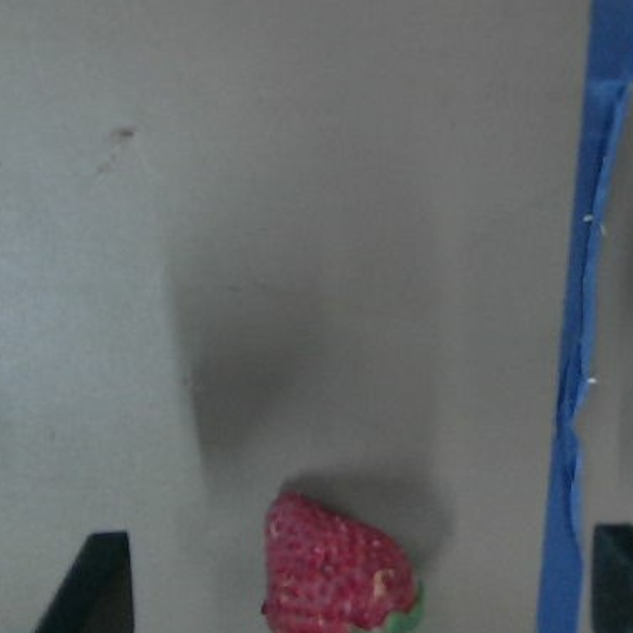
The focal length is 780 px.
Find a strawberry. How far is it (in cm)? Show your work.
Pixel: (341, 587)
Edges: (267, 577), (416, 583)
Size in the image = √((416 − 267)² + (583 − 577)²) = 149 px
True size ≈ 3.0 cm
Depth = focal length × true size / size in the image = 780 × 3.0 / 149 = 15.7 cm
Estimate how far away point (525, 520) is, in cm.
17.2
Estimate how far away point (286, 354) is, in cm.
16.0
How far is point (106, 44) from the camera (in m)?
0.143
